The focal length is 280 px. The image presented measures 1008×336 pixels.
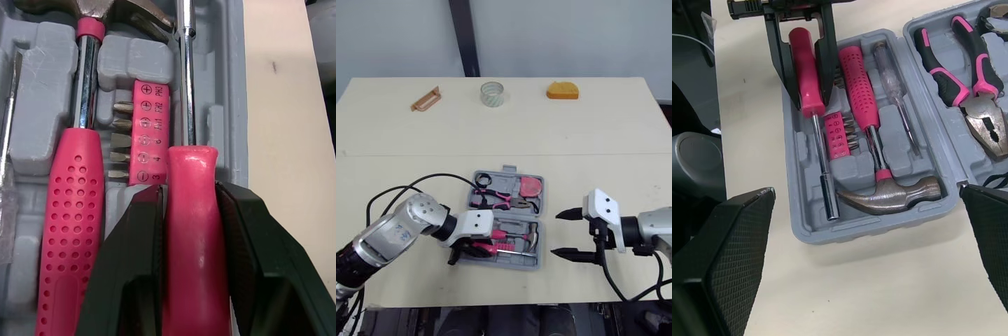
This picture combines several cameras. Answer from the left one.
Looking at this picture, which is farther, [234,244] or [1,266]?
[1,266]

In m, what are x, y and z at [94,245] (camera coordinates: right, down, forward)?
(-0.027, 0.028, 0.099)

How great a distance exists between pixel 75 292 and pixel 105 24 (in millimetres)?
110

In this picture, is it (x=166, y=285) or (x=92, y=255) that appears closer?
(x=166, y=285)

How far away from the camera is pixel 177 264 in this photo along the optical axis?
7.8cm

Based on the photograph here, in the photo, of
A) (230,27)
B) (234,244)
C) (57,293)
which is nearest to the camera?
(234,244)

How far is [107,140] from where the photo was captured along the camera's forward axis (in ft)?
0.383

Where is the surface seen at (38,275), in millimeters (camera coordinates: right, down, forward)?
(-48, 40, 100)

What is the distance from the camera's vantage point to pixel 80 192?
0.102 m

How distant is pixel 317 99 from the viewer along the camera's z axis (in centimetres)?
15.9

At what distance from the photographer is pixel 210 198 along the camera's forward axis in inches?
3.36

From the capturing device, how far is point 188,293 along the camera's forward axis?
75 mm

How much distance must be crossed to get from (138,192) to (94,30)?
0.072 metres

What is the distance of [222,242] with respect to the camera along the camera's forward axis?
0.081 meters

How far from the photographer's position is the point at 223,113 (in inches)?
4.66

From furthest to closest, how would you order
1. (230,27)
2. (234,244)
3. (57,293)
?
(230,27) > (57,293) > (234,244)

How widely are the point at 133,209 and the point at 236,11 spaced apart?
10.8 centimetres

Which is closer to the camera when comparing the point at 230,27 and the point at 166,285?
the point at 166,285

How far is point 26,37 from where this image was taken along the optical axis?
4.44 inches

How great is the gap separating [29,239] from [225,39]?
0.386 feet

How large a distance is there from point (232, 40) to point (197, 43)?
0.018m

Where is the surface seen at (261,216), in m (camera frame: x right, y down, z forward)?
(0.024, 0.013, 0.070)

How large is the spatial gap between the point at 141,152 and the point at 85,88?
0.035 meters
